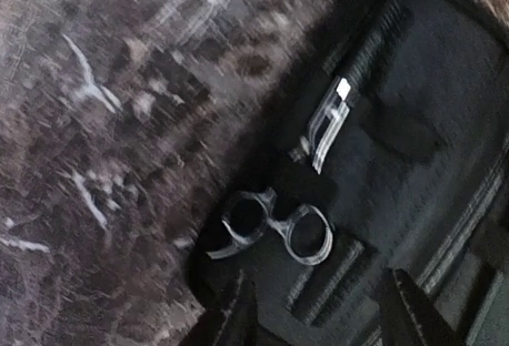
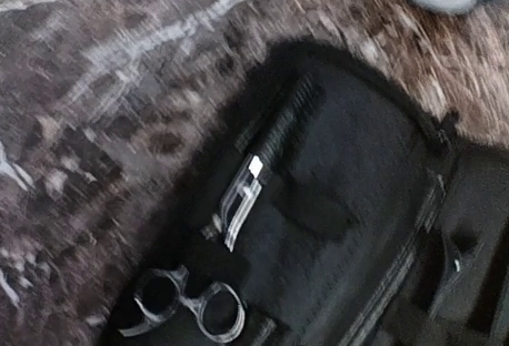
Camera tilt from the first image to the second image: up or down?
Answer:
up
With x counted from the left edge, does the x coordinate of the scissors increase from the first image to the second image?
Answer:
no
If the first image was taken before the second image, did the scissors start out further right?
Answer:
yes
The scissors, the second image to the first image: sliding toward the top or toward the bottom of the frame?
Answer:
toward the top
